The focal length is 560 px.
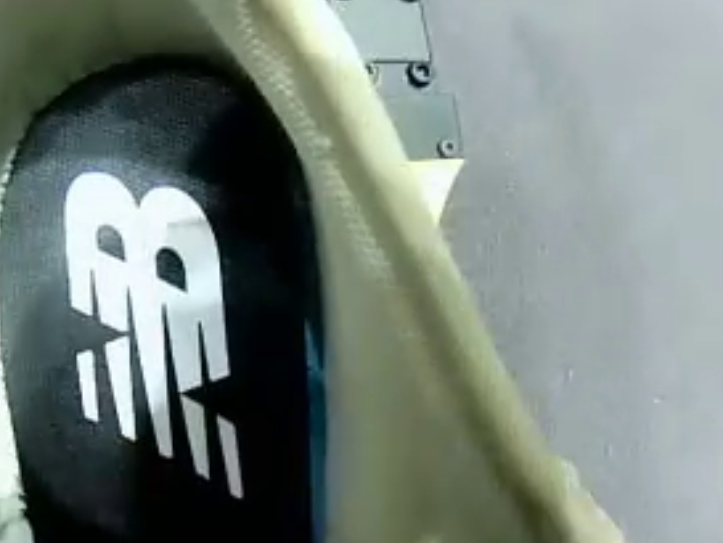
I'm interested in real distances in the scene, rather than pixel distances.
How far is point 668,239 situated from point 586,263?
0.112 feet

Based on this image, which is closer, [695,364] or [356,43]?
[356,43]

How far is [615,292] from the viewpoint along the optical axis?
0.150 m

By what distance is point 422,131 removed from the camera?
0.342ft

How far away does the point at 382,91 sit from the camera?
0.105 meters

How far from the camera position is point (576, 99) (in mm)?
161

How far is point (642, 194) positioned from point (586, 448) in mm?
79

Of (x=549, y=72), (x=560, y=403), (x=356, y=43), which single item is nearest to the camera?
(x=356, y=43)

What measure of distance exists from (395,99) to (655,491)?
0.423 feet

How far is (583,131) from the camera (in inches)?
6.25

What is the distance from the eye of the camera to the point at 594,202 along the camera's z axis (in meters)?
0.154

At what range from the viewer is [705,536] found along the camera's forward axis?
140 mm

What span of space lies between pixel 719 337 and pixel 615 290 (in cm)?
4.4

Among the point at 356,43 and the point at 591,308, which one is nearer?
the point at 356,43

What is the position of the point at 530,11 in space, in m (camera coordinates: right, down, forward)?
(0.056, -0.087, 0.166)

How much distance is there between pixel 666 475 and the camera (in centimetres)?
14.2

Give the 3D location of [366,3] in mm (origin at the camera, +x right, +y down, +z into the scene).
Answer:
(2, -55, 106)

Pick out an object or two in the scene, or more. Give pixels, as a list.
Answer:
- black insole [139,308]
